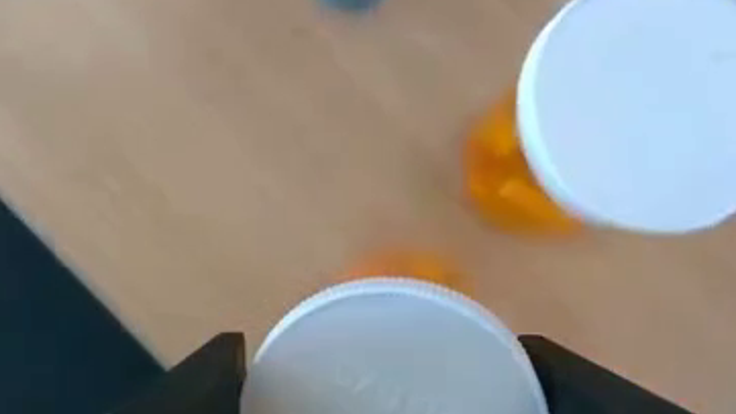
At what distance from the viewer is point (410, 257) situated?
0.181 m

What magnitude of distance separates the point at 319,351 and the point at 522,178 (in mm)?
100

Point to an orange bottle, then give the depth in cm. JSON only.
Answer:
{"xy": [639, 117], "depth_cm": 11.7}

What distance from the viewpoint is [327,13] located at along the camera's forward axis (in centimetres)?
18.5

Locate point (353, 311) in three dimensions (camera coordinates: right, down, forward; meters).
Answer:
(-0.002, 0.014, 0.089)

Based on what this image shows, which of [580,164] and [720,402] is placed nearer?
[580,164]

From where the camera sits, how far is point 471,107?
185 mm

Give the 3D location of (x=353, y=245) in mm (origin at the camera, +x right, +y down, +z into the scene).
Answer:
(-4, 11, 180)

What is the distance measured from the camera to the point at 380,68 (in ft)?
0.605

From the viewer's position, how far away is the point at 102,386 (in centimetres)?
20.2

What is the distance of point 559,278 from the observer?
182 millimetres

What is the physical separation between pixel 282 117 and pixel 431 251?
55mm

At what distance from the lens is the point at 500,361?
0.291 feet

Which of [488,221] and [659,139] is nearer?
[659,139]

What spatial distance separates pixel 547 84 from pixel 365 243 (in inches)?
3.06

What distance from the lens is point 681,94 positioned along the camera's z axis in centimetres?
11.7
